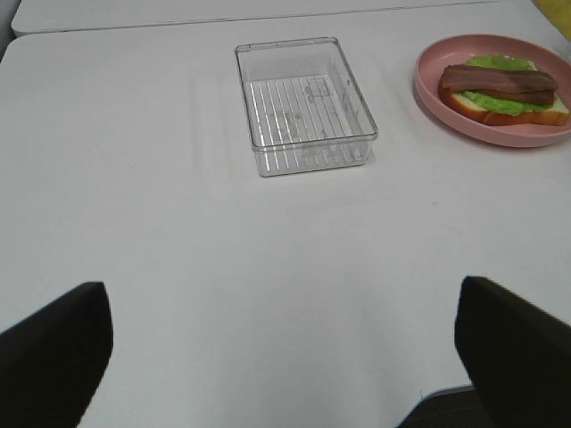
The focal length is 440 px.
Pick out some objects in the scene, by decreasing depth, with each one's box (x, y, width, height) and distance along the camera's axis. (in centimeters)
pink plate: [414, 34, 157, 113], 59.8 cm
bacon strip: [442, 64, 116, 30], 54.2 cm
green lettuce leaf: [461, 55, 89, 61], 52.1 cm
bread slice: [438, 82, 132, 44], 51.7 cm
bacon strip: [477, 89, 78, 16], 51.6 cm

